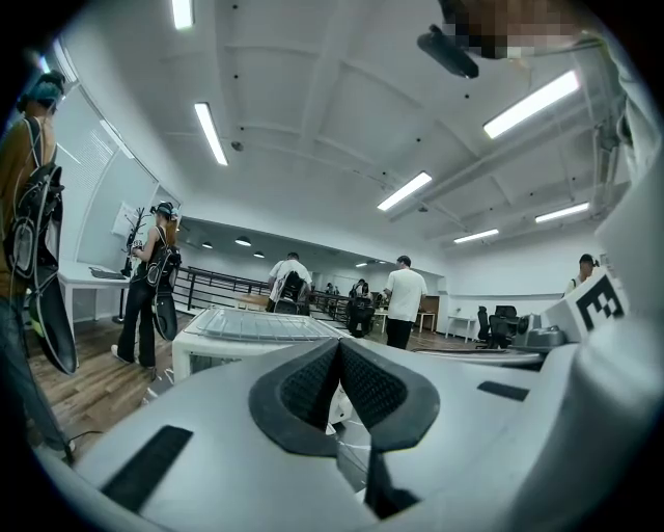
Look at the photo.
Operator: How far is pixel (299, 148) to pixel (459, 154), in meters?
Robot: 2.96 meters
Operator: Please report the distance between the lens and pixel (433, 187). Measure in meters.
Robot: 2.98 meters
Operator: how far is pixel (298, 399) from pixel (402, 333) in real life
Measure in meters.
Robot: 2.41 meters
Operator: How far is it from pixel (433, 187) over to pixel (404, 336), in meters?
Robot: 3.14 meters
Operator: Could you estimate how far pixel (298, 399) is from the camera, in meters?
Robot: 0.06 meters
